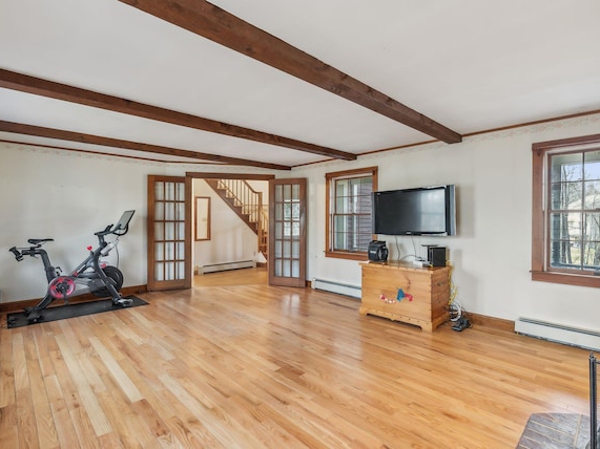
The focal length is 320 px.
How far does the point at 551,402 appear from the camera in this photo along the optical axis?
2339 mm

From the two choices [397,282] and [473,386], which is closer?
[473,386]

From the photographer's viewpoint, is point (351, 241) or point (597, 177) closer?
point (597, 177)

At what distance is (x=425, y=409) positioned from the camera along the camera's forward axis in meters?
2.23

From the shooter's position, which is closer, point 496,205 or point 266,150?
point 496,205

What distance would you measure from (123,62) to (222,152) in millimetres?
2940

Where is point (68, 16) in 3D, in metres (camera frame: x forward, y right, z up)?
(1.68, -1.26, 1.14)

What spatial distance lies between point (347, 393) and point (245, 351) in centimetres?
115

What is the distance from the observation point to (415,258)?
14.6ft

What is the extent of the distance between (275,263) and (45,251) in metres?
3.72

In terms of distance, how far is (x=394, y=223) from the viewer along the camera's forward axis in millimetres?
4561

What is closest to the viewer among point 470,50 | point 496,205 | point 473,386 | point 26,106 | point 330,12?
point 330,12

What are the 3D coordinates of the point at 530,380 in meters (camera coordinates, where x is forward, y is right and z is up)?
(2.65, 1.89, -1.28)

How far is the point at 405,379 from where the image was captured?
104 inches

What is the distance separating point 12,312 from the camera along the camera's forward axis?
437 cm

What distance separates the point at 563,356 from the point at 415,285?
1476 mm

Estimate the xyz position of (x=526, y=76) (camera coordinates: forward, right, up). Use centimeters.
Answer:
(249, 175, 115)

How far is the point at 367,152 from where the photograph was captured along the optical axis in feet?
17.2

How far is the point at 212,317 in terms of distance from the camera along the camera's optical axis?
13.8 feet

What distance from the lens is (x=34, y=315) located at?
4.05 metres

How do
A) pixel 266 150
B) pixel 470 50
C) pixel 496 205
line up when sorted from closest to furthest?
pixel 470 50 → pixel 496 205 → pixel 266 150

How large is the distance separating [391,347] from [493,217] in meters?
2.06

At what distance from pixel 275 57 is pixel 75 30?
1.18 m
